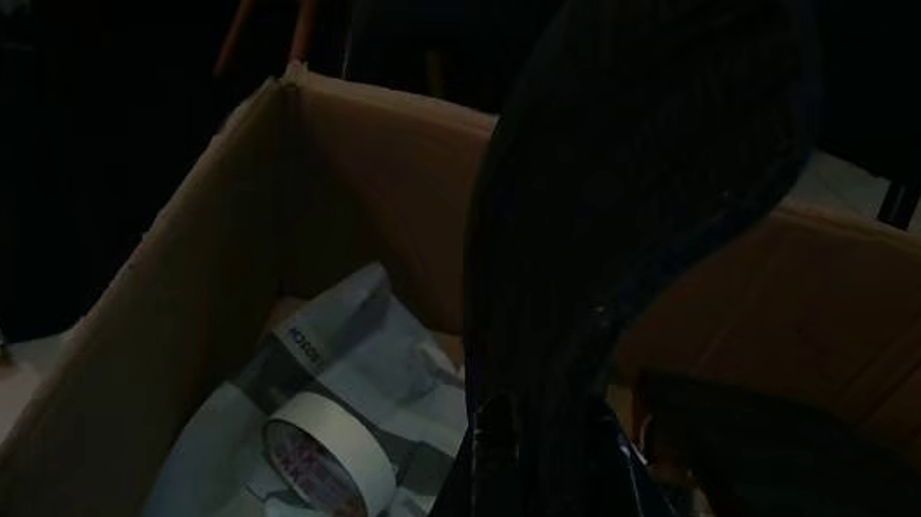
- open gripper how much for the white tape roll at x=321, y=448, in millimeters? Just the number.
= 74
- the depth at the white tape roll at x=321, y=448, in millimeters? Just the number.
= 368
